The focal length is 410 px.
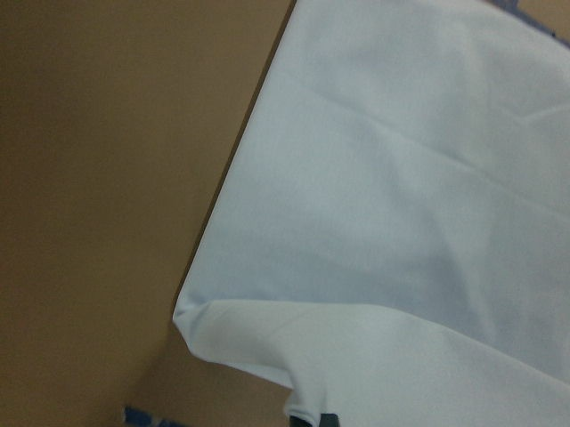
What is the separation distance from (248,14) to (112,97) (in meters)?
0.113

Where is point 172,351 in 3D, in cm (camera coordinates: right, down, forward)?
(-7.7, 9.2, 28.1)

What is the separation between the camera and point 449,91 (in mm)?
333

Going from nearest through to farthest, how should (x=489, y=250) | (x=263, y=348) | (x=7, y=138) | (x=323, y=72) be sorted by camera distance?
(x=263, y=348) < (x=7, y=138) < (x=323, y=72) < (x=489, y=250)

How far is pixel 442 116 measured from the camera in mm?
331

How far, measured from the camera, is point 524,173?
0.347m

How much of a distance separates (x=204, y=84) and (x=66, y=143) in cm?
10.0

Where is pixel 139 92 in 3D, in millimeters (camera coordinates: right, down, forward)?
(-99, -84, 282)

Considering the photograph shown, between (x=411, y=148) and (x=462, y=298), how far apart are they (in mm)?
126

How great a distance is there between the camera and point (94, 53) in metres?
0.276

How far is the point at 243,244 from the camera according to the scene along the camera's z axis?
294mm

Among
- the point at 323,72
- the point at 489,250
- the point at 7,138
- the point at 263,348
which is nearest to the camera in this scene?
the point at 263,348

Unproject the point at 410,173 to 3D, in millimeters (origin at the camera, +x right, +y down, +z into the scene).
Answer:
(97, -34, 323)

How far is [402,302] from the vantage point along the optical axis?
12.59 inches

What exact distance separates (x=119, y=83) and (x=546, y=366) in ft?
1.315

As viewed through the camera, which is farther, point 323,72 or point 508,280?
point 508,280

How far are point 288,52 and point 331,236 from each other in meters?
0.140

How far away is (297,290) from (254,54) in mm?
174

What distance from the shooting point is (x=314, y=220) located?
30.6 cm

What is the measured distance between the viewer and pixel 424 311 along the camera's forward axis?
0.323 meters

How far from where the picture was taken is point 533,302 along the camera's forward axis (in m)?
0.345

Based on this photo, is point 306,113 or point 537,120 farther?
point 537,120
